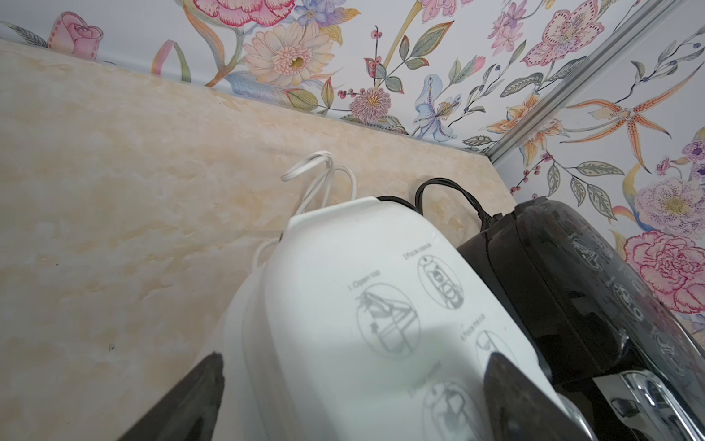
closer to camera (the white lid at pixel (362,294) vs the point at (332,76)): the white lid at pixel (362,294)
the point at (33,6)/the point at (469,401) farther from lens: the point at (33,6)
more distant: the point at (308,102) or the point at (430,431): the point at (308,102)
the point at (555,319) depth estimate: 18.7 cm
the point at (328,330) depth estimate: 8.5 cm
